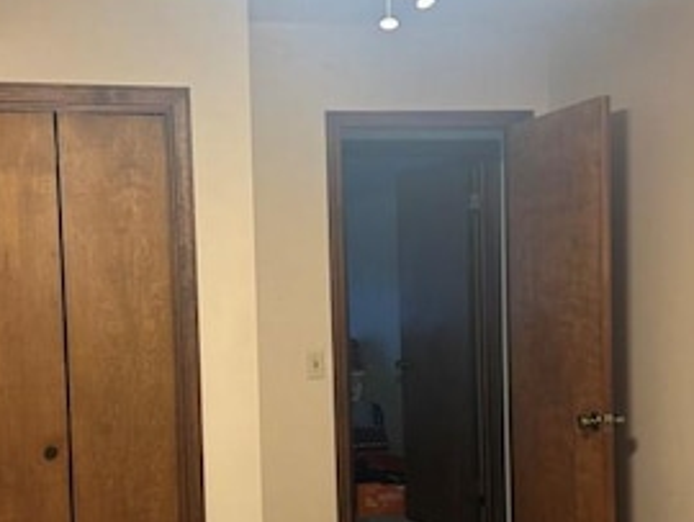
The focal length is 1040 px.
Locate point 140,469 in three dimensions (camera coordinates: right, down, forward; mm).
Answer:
(-632, 635, 3088)

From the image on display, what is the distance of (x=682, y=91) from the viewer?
3332 millimetres

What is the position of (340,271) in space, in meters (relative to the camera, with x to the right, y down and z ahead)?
(-0.03, 0.04, 3.76)

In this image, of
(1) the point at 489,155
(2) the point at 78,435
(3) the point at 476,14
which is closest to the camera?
(2) the point at 78,435

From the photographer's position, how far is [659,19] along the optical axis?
11.3ft

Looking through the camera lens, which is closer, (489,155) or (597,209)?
(597,209)

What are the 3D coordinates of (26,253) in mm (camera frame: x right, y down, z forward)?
(-934, -22, 2968)

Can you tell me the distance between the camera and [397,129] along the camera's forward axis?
3884 mm

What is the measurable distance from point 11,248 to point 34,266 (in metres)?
0.08

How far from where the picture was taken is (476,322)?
486 centimetres

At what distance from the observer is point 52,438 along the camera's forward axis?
2991mm

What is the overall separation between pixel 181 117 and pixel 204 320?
615 millimetres

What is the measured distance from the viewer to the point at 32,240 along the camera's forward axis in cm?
297

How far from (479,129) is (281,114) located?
781 millimetres

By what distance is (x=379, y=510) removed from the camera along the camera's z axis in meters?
5.51

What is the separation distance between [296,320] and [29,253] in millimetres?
1080

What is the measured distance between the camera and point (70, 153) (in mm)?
3025

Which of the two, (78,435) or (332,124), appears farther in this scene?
(332,124)

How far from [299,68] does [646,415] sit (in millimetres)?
1673

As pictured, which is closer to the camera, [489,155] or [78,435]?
[78,435]

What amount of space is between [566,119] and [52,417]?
1.89 metres

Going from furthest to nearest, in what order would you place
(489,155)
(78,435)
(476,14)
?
(489,155), (476,14), (78,435)

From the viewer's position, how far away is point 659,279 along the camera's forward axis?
3.46 m
